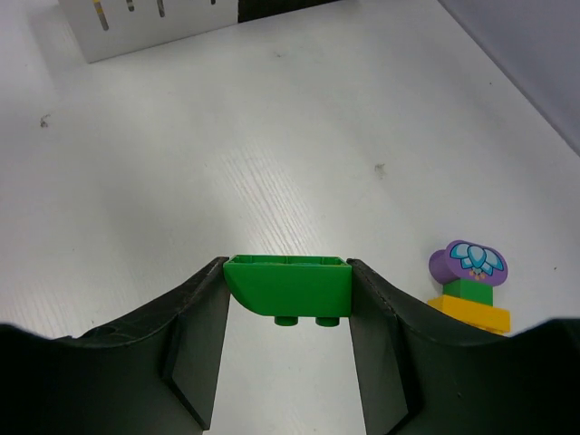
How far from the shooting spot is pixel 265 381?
294mm

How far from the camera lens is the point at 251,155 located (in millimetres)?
381

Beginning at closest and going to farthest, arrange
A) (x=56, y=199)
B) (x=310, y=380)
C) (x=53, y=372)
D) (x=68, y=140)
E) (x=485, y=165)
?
1. (x=53, y=372)
2. (x=310, y=380)
3. (x=56, y=199)
4. (x=68, y=140)
5. (x=485, y=165)

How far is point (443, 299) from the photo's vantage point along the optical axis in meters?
0.312

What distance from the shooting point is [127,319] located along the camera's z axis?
0.084m

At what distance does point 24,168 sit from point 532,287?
1.709 ft

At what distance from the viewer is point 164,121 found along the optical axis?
383mm

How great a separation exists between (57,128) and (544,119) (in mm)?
584

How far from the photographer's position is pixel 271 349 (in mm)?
305

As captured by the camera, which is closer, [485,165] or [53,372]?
[53,372]

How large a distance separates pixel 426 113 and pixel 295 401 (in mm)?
357

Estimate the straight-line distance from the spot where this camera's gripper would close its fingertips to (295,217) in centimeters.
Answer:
21.1

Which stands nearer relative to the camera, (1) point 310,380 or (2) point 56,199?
(1) point 310,380

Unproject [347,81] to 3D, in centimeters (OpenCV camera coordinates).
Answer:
(7.6, -16.8, 44.3)

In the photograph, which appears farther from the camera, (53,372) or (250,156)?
(250,156)

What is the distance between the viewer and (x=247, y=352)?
0.990 feet

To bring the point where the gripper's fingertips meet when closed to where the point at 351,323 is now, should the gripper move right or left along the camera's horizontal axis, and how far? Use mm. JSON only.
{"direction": "right", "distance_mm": 25}

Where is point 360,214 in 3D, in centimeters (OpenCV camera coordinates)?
(7.6, -0.2, 37.0)

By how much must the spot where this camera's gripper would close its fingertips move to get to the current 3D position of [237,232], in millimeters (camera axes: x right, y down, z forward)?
(-47, -5, 195)

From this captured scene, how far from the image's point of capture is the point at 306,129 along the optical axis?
0.405 metres

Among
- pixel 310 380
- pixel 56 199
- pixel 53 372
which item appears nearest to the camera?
pixel 53 372

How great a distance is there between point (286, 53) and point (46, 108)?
0.915ft

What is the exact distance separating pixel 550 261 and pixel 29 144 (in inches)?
21.79

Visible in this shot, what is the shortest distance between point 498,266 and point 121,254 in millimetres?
348

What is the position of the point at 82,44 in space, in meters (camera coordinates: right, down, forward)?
(-0.219, -0.184, 0.380)

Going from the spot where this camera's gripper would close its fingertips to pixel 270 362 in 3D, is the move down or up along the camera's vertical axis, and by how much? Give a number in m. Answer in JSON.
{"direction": "down", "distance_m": 0.103}

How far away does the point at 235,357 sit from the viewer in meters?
0.299
